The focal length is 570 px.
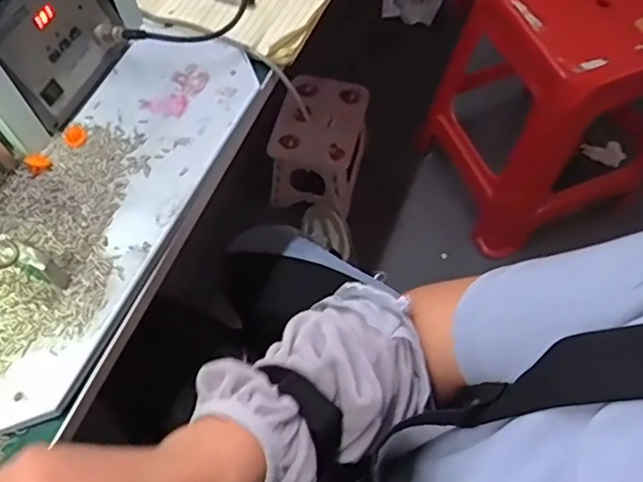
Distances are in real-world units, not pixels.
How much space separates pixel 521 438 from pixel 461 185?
1.07m

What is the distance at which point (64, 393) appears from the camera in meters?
0.40

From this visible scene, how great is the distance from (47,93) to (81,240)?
14.0 cm

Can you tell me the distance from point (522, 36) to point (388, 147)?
36.8 centimetres

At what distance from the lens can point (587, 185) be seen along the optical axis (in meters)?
1.31

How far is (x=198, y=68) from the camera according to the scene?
538 millimetres

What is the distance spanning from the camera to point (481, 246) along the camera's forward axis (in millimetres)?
1238

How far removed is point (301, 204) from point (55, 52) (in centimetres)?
83.0

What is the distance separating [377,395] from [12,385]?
0.27 m

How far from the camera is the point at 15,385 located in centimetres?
39.9

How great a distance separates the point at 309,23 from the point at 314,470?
0.44 m

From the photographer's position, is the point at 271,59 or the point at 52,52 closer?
the point at 52,52

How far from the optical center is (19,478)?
0.667 ft

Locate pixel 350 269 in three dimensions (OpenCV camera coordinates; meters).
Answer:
(0.034, 0.034, 0.686)

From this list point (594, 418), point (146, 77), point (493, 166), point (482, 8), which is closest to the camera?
point (594, 418)

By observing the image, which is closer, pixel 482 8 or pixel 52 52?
pixel 52 52

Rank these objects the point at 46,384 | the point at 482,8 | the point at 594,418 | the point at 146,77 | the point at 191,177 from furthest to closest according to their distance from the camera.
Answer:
the point at 482,8 → the point at 146,77 → the point at 191,177 → the point at 46,384 → the point at 594,418

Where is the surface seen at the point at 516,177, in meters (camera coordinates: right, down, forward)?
(0.404, -0.131, 1.216)

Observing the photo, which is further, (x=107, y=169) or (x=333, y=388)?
(x=107, y=169)

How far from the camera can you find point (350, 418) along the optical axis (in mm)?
309

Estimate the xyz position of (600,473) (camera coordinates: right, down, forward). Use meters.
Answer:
(0.110, 0.092, 0.226)

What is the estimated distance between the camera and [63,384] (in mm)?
400

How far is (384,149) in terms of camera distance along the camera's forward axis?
4.110ft
